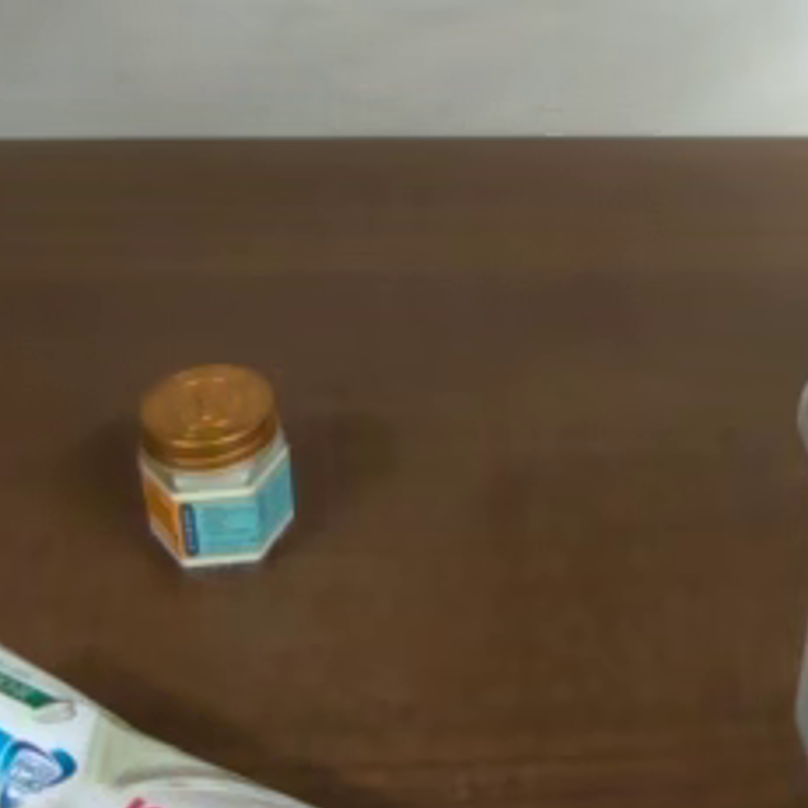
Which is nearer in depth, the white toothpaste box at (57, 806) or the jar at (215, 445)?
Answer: The white toothpaste box
